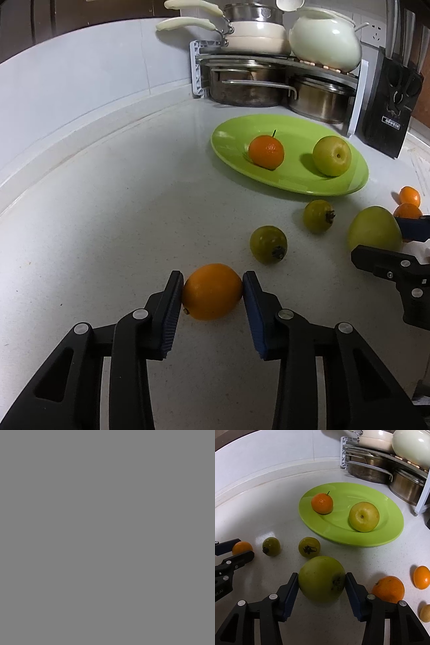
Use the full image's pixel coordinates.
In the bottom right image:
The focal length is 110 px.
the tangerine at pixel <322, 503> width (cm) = 4
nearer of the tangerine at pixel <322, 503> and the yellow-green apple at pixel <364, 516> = yellow-green apple
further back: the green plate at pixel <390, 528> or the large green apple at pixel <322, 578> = green plate
